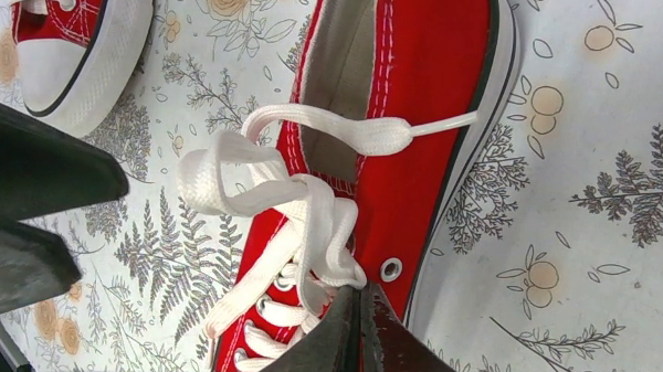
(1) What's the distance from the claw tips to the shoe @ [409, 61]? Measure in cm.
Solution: Approximately 7.0cm
